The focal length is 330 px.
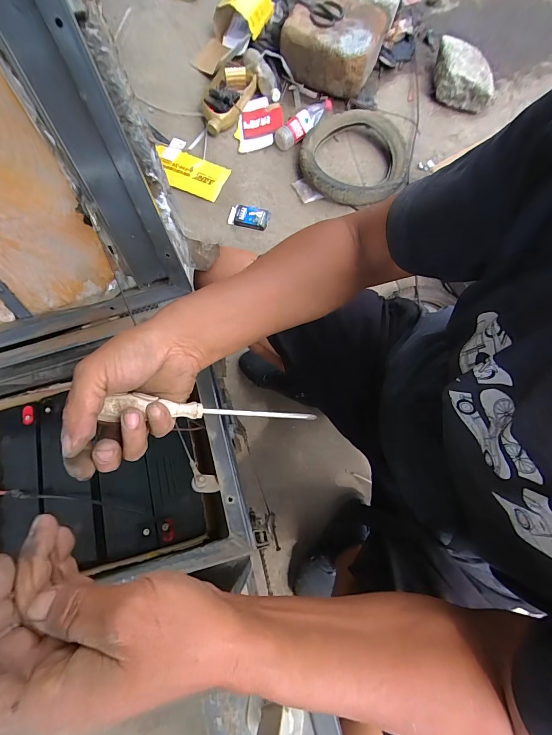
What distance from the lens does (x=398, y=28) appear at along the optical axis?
3.564 feet

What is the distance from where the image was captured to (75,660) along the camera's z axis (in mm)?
164

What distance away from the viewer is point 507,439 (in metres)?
0.270

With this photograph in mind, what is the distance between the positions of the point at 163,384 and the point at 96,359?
0.057 meters

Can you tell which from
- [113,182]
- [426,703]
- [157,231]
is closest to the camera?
[426,703]

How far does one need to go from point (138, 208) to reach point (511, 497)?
45.8cm

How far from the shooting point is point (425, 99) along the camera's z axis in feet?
3.536

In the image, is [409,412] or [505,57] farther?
[505,57]

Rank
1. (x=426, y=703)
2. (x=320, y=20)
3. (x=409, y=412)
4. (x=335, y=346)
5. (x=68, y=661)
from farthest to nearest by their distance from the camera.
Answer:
(x=320, y=20) → (x=335, y=346) → (x=409, y=412) → (x=426, y=703) → (x=68, y=661)

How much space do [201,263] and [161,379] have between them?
11.61 inches

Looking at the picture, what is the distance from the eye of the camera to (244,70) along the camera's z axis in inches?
44.65

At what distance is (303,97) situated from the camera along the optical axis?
1152 mm

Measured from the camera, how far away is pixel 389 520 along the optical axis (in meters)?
0.505

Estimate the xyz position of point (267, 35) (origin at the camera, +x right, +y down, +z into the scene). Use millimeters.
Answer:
(-30, -1101, 1105)

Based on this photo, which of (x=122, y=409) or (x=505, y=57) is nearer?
(x=122, y=409)

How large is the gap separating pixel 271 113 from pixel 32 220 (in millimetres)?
1104

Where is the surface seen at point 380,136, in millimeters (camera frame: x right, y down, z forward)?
(335, -743, 1074)

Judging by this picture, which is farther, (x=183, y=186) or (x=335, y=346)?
(x=183, y=186)

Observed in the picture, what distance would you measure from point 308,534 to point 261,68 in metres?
1.465

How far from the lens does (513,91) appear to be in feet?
3.421

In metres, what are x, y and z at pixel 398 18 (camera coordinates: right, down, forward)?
(0.396, -1.127, 1.078)

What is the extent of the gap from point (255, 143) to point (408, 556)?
1.292 meters

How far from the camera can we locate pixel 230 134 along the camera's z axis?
3.846ft
